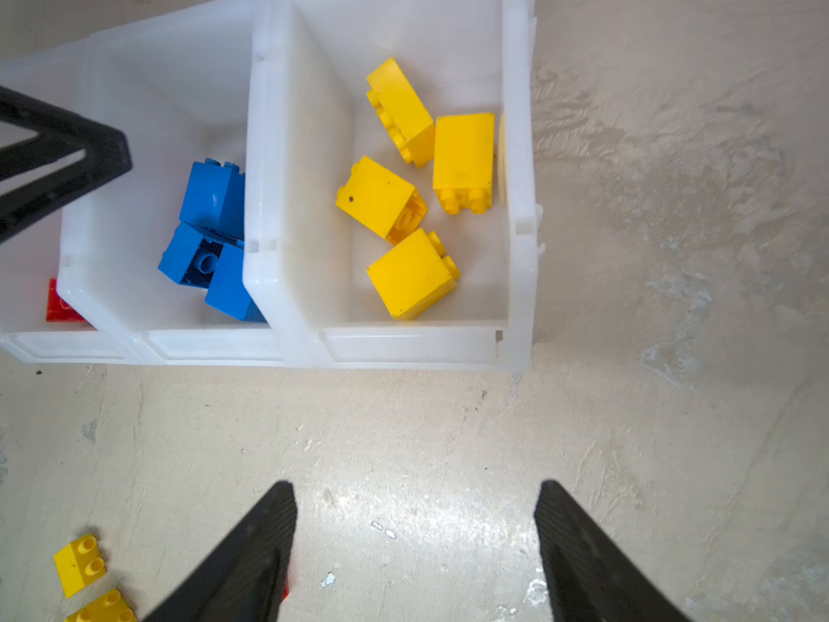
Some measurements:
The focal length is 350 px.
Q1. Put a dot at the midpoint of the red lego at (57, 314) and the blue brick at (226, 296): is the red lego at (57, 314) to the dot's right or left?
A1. left

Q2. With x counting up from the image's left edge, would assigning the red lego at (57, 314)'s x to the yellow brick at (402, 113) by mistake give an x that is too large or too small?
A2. too small

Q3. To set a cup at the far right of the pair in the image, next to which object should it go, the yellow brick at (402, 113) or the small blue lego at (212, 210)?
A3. the yellow brick

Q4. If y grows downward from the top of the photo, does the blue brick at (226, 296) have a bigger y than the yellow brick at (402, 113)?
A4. yes

